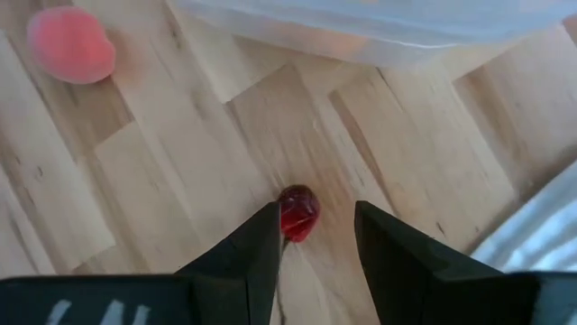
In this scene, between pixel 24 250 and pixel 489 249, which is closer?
pixel 489 249

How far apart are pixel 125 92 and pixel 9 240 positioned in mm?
113

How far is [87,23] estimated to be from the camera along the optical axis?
0.131 metres

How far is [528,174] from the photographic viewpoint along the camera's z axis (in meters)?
0.118

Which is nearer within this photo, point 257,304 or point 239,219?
point 257,304

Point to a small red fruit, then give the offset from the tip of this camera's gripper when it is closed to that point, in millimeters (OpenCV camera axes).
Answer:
(298, 212), offset (-9, 3, 18)

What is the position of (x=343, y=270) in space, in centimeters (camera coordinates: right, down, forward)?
(2.2, 4.9, 13.3)

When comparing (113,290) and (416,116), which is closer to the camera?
(113,290)

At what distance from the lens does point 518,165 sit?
0.118m

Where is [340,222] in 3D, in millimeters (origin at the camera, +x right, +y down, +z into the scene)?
(21, 27, 133)

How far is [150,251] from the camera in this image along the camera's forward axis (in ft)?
0.497

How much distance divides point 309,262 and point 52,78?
0.166 m

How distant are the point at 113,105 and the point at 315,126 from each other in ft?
0.347

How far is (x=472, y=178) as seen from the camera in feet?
0.399

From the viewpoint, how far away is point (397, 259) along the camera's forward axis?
72 mm

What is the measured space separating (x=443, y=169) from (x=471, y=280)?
0.085m

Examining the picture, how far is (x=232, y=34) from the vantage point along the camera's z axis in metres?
0.138

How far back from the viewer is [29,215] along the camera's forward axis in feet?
0.539
